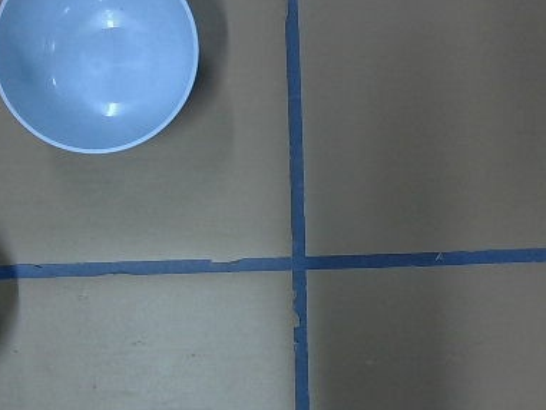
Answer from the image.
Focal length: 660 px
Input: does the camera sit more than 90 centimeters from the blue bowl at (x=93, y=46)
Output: No.
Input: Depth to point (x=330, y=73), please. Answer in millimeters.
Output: About 483 millimeters.
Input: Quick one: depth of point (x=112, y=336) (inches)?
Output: About 19.3 inches.
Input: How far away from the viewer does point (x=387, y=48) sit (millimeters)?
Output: About 481 millimeters.
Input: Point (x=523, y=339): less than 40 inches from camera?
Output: Yes.
